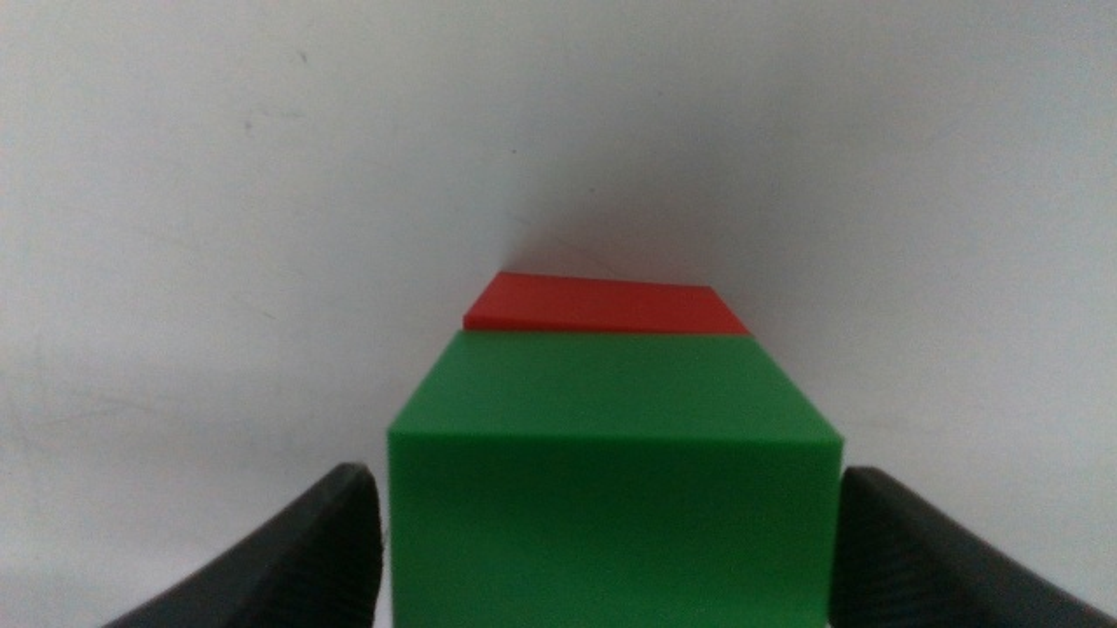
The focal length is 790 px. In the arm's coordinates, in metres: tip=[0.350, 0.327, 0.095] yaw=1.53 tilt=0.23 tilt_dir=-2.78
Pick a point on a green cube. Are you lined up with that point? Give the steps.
Green cube: at (609, 471)
Where the gripper would land: (602, 522)
Gap right in the image ≈ 0.001 m
Gap up in the image ≈ 0.014 m
Image right, in the arm's axes = (cos(yaw), sin(yaw)) = (cos(1.53), sin(1.53)) = (0.041, 0.999)
Image up, in the arm's axes = (-sin(yaw), cos(yaw)) = (-0.999, 0.041)
Move = gap right * image right + gap up * image up = 0.001 * (0.041, 0.999) + 0.014 * (-0.999, 0.041) = (-0.014, 0.002) m
Goal = tip + move = (0.350, 0.327) + (-0.014, 0.002) = (0.336, 0.329) m
Distance to move = sqrt((-0.014)^2 + 0.002^2) = 0.014 m
Lined up (within 0.02 m)? 0.014 < 0.02, so yes
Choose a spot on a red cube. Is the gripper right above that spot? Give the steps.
Red cube: at (603, 304)
Where the gripper would land: (602, 522)
Gap right in the image ≈ -0.002 m
Gap up in the image ≈ 0.027 m
Image right, in the arm's axes = (cos(yaw), sin(yaw)) = (cos(1.53), sin(1.53)) = (0.041, 0.999)
Image up, in the arm's axes = (-sin(yaw), cos(yaw)) = (-0.999, 0.041)
Move = gap right * image right + gap up * image up = -0.002 * (0.041, 0.999) + 0.027 * (-0.999, 0.041) = (-0.027, -0.001) m
Goal = tip + move = (0.350, 0.327) + (-0.027, -0.001) = (0.323, 0.326) m
Distance to move = sqrt((-0.027)^2 + (-0.001)^2) = 0.027 m
Lined up (within 0.02 m)? 0.027 >= 0.02, so no
